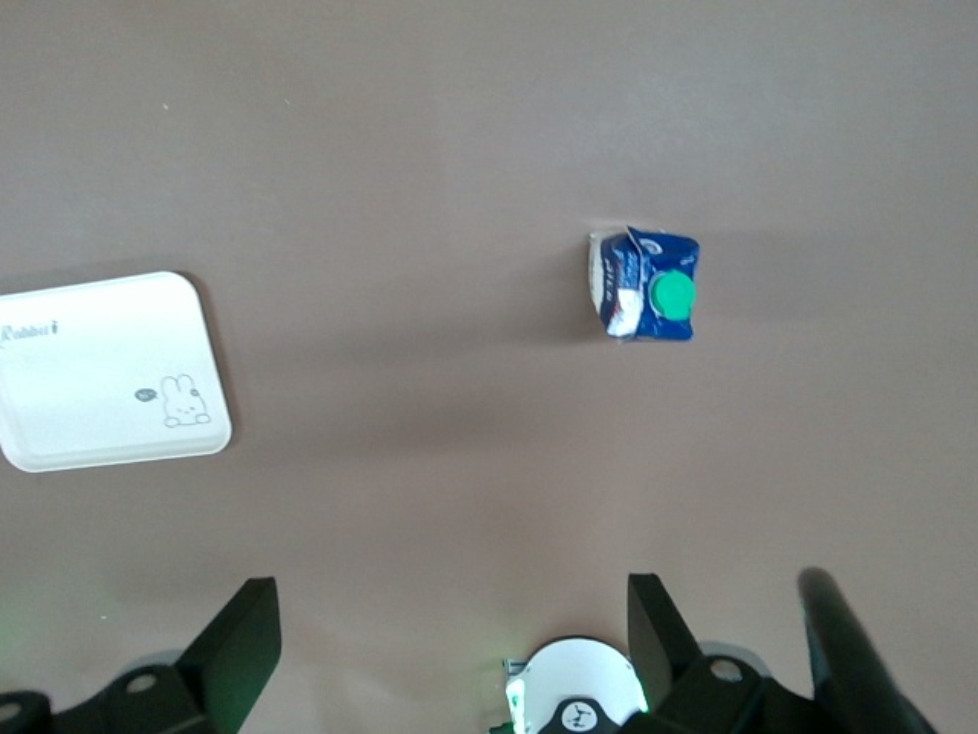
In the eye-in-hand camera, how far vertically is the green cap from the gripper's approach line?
Up 8.6cm.
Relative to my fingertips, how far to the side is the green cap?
Right 14.6cm.
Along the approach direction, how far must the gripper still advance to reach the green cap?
Approx. 27.6cm.
